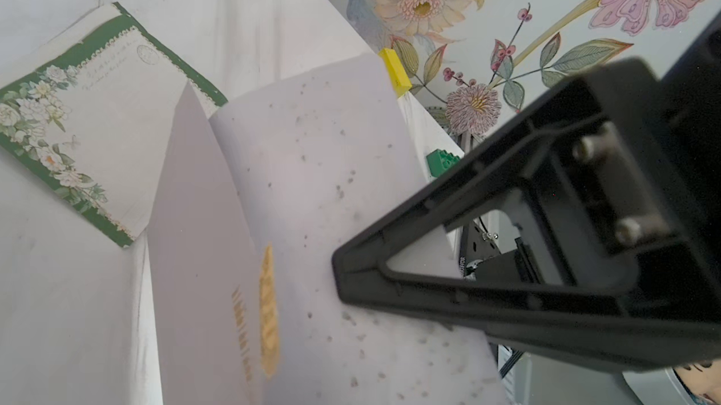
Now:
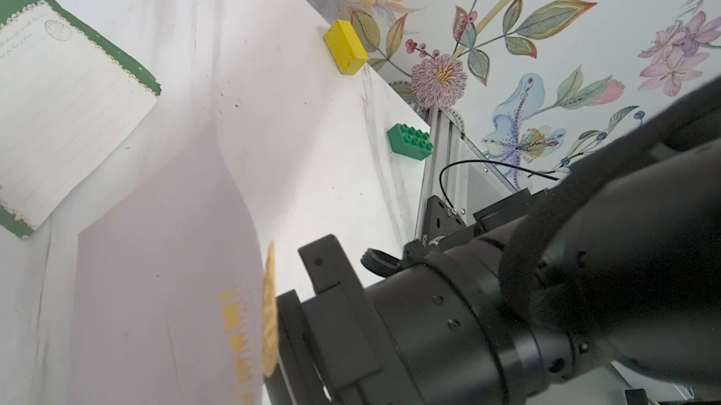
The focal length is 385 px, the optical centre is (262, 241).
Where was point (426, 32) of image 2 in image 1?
[464, 62]
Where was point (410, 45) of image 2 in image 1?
[448, 74]
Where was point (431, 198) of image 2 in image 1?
[467, 222]
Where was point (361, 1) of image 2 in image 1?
[403, 30]
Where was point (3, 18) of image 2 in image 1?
[102, 42]
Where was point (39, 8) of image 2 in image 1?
[131, 34]
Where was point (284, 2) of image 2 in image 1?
[334, 29]
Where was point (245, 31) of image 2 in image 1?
[301, 56]
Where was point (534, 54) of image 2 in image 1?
hidden
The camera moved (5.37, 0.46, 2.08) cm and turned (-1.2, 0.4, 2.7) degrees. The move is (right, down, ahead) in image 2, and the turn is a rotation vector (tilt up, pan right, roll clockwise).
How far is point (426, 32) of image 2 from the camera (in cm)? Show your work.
Match in image 1: (464, 62)
Lens distortion: small, but non-square pixels can throw off triangulation
Depth ≈ 58.8 cm
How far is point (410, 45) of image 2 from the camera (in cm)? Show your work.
Match in image 1: (448, 74)
Lens distortion: small, but non-square pixels can throw off triangulation
Depth ≈ 60.7 cm
